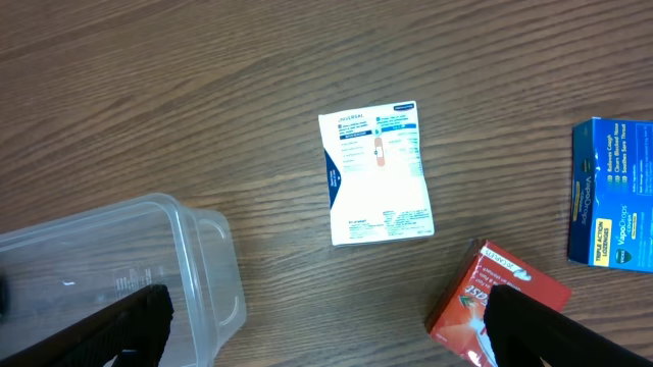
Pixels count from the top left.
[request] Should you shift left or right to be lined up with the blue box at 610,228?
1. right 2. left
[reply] 1. right
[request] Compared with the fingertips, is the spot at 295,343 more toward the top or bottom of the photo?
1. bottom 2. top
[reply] 1. bottom
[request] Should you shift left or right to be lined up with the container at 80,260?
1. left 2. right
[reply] 1. left
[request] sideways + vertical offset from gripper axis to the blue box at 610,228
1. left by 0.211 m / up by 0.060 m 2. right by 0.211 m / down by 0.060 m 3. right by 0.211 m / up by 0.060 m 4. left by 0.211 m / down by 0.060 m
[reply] 2. right by 0.211 m / down by 0.060 m
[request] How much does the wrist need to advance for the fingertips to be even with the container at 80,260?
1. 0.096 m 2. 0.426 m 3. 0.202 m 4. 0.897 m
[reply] 3. 0.202 m
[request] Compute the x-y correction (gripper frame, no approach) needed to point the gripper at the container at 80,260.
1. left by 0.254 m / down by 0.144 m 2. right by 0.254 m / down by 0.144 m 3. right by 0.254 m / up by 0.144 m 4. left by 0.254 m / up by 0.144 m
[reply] 1. left by 0.254 m / down by 0.144 m
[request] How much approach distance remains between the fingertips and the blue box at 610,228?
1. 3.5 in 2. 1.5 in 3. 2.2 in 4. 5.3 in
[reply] 4. 5.3 in
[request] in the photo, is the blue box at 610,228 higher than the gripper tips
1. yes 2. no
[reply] 1. yes
